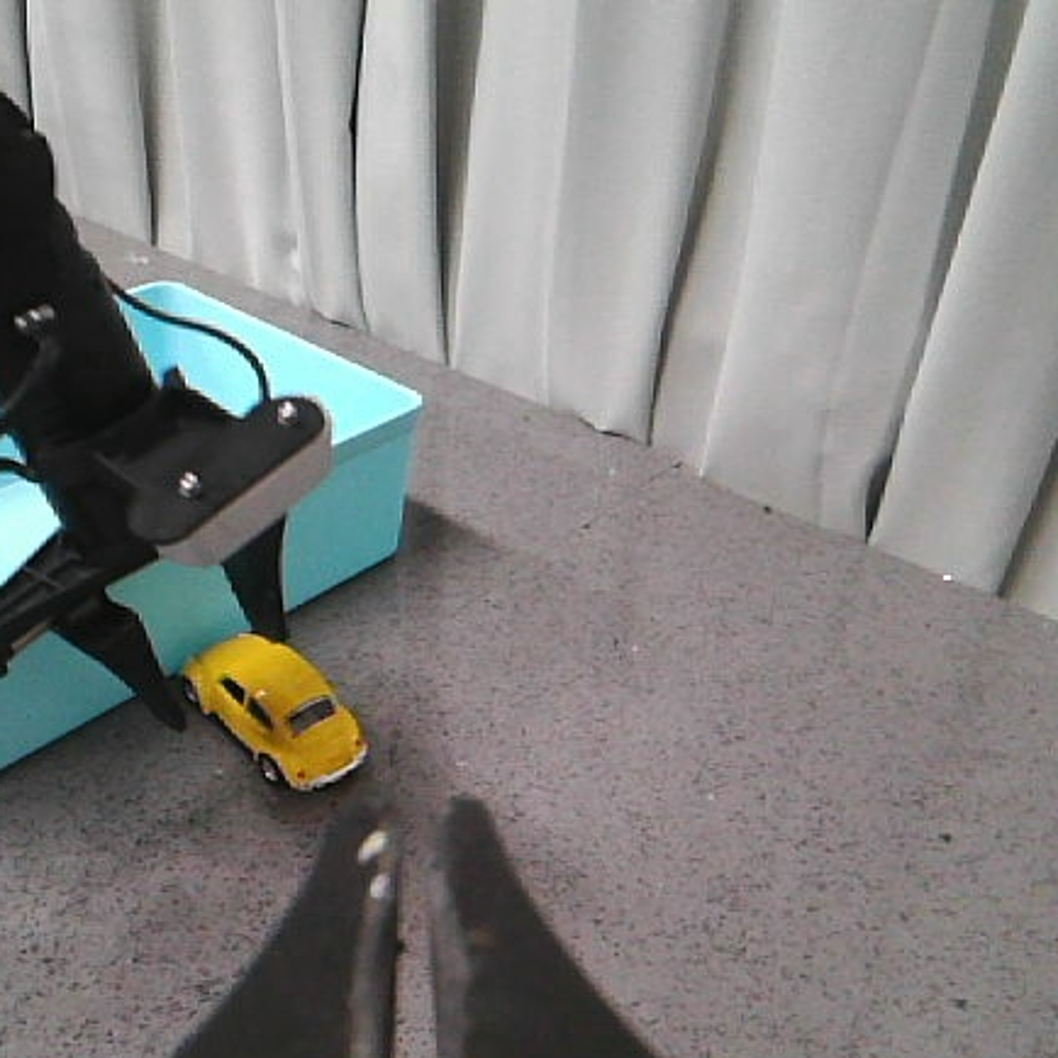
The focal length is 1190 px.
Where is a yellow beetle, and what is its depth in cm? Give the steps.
Position in the image: (254, 681)
Endpoints: (244, 741), (318, 670)
Size in pixels = √((318 − 244)² + (741 − 670)²) = 103 px
Real size ≈ 4.7 cm
Depth = focal length × real size ÷ size in pixels = 1190 × 4.7 ÷ 103 = 54.3 cm
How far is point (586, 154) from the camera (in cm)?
75.7
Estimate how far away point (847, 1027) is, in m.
0.46
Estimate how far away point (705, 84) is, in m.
0.71
